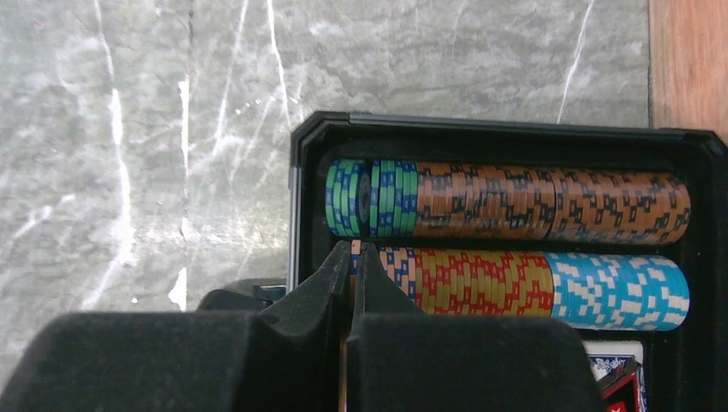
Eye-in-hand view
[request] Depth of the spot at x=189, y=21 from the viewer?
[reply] 218 mm
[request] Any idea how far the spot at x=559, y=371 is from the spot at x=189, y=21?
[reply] 255 mm
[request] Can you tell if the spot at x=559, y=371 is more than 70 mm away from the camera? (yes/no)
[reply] No
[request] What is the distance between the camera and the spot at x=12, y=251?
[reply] 214 mm
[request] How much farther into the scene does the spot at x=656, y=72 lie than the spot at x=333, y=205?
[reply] 49 mm
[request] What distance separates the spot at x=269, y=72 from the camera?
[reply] 220 mm
